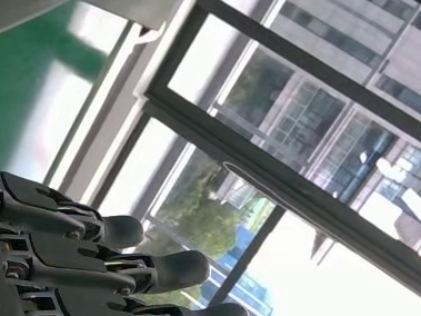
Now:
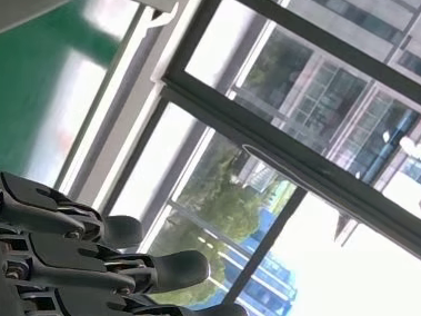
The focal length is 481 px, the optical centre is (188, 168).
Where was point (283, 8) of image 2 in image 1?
[266, 28]
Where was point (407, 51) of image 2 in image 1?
[384, 75]
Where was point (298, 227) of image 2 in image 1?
[275, 245]
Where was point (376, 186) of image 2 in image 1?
[352, 206]
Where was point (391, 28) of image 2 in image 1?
[370, 52]
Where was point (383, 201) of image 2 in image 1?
[360, 221]
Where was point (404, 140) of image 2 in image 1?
[381, 161]
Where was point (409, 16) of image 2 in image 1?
[387, 40]
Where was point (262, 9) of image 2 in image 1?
[245, 29]
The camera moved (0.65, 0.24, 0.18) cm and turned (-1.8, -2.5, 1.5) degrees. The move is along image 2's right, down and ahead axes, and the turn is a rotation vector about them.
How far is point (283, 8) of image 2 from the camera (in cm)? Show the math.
Match in image 1: (266, 28)
Lens distortion: small
With the camera's turn undone = (266, 28) rotated by (1.8, 2.5, -1.5) degrees = (285, 8)
Parallax in x = 285 - 283 = 2 px, too small to triangulate
Depth by eye ≈ 247.2 cm
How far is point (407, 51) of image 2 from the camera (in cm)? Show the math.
Match in image 1: (384, 75)
Lens distortion: small
With the camera's turn undone = (384, 75) rotated by (1.8, 2.5, -1.5) degrees = (408, 52)
Parallax in x = 408 - 407 = 1 px, too small to triangulate
Depth by eye ≈ 230.0 cm
